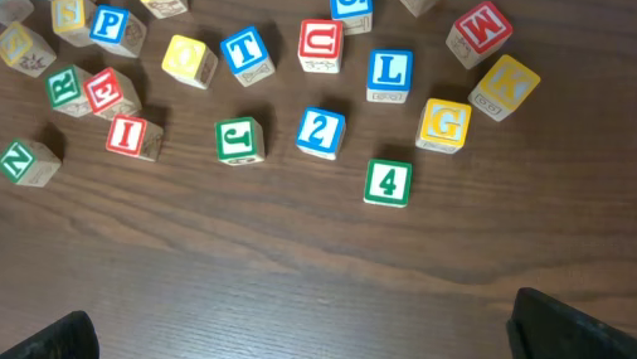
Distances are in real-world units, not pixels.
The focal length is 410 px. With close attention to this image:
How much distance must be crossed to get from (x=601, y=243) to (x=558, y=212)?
1.38 inches

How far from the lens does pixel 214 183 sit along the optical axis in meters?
0.33

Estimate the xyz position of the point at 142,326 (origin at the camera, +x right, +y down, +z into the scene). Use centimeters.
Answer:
(-14.6, 12.3, 32.8)

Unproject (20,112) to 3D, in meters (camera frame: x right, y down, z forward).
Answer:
(-0.277, -0.063, 0.361)

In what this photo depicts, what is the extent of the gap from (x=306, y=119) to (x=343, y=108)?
0.04m

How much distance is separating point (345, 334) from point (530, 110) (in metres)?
0.22

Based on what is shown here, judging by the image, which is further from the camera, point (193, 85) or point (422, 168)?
point (193, 85)

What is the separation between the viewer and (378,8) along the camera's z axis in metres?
0.34

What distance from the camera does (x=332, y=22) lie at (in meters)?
0.31

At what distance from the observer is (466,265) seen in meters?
0.31

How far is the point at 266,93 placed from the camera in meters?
0.34

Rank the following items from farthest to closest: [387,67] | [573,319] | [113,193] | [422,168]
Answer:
[113,193] > [422,168] > [387,67] > [573,319]

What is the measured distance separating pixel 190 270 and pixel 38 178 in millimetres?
157

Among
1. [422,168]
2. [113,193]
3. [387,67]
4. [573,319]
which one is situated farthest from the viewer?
[113,193]

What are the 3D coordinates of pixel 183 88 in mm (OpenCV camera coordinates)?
(-117, -78, 346)

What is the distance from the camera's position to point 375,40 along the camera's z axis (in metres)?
0.33

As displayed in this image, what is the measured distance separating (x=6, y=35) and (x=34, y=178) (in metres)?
0.13

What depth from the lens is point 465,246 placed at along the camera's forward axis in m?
0.31

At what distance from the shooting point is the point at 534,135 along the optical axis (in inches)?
12.36

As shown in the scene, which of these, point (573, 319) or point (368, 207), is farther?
point (368, 207)

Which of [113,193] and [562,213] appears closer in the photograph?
[562,213]

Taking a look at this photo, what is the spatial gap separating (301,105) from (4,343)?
13.18 inches

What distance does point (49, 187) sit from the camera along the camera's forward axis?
13.76 inches
